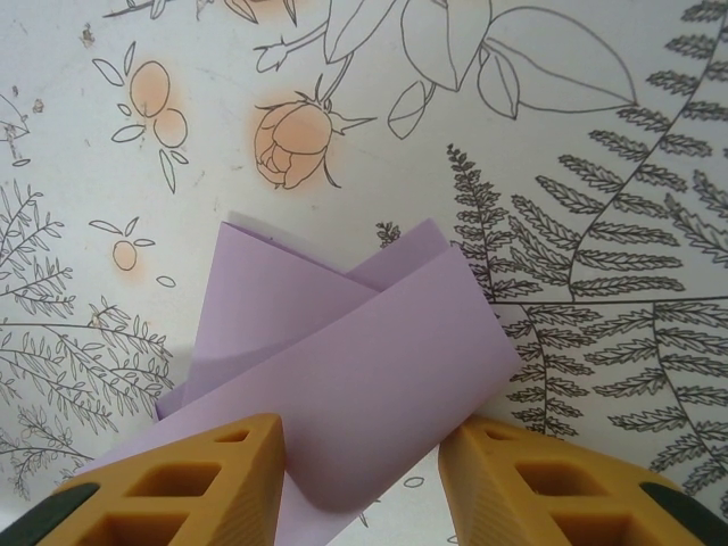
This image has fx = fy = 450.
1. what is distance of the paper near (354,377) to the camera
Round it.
The photo places the paper near (354,377) at a depth of 8cm.
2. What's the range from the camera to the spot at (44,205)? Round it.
In camera coordinates, the spot at (44,205) has a depth of 12cm.
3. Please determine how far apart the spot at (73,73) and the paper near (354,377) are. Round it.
Going straight from the spot at (73,73) to the paper near (354,377) covers 10cm.
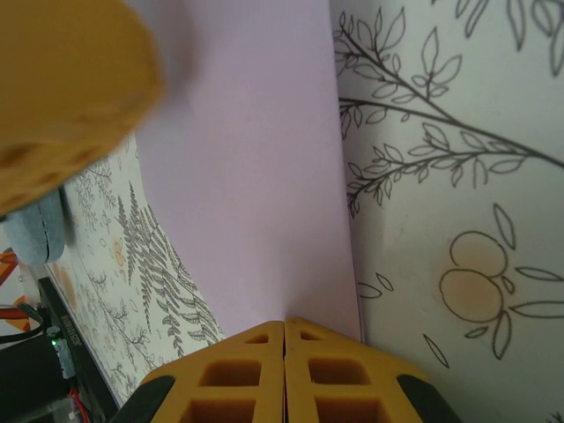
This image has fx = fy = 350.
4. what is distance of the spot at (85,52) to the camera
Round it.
The photo places the spot at (85,52) at a depth of 6cm.
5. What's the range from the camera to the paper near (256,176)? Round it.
In camera coordinates, the paper near (256,176) has a depth of 9cm.
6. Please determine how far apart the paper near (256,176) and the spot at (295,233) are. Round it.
Going straight from the paper near (256,176) to the spot at (295,233) covers 2cm.
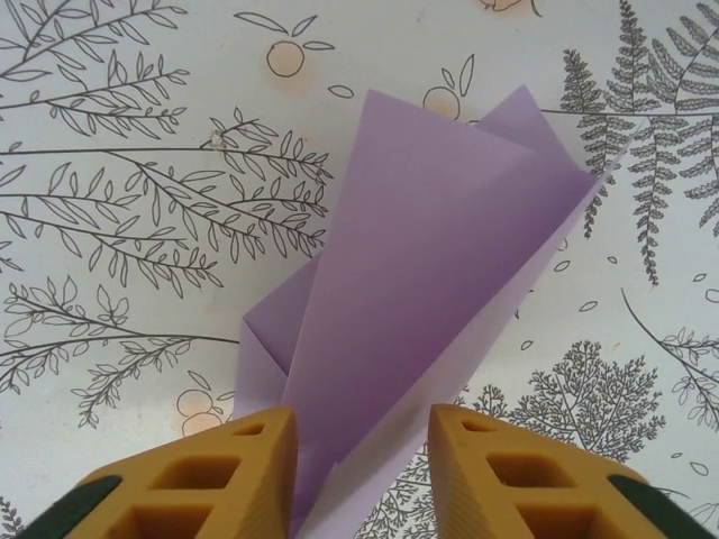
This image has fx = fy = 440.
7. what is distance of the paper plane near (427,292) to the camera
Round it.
The photo places the paper plane near (427,292) at a depth of 12cm.
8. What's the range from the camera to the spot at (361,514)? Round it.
In camera coordinates, the spot at (361,514) has a depth of 13cm.
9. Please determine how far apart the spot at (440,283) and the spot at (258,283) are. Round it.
Going straight from the spot at (440,283) to the spot at (258,283) covers 5cm.
